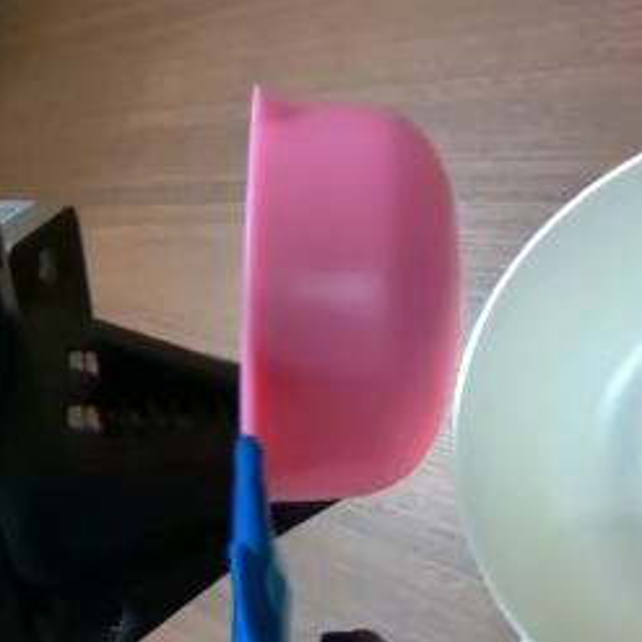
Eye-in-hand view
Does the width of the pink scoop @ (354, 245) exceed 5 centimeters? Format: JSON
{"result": false}
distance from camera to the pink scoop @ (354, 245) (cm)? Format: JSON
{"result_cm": 11.9}
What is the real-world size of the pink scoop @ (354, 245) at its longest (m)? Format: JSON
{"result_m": 0.061}
